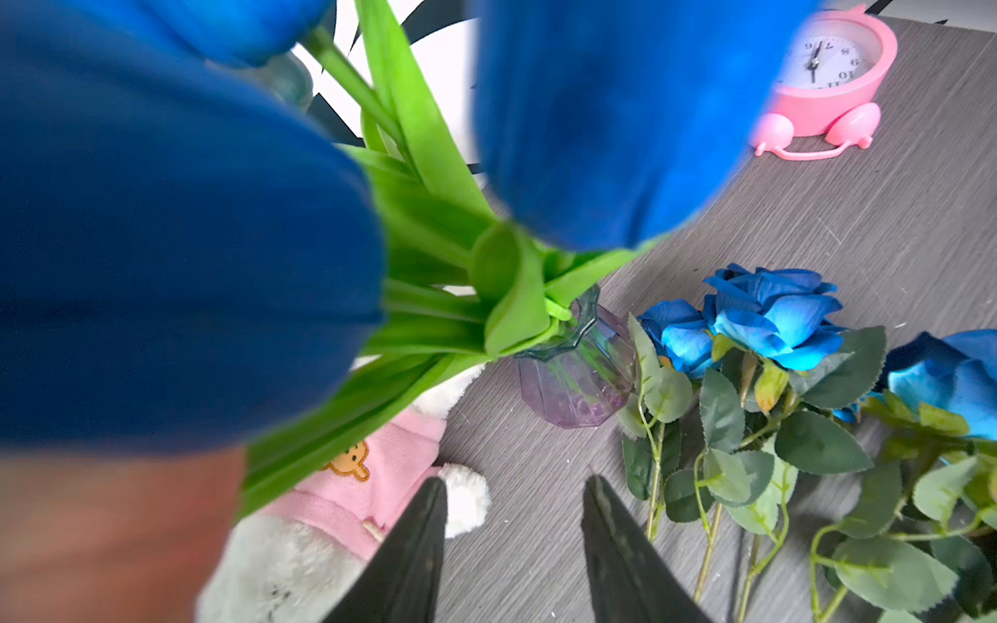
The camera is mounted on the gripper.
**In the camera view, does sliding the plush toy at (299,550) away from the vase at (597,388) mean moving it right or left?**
Left

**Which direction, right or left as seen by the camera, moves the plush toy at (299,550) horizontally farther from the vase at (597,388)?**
Left

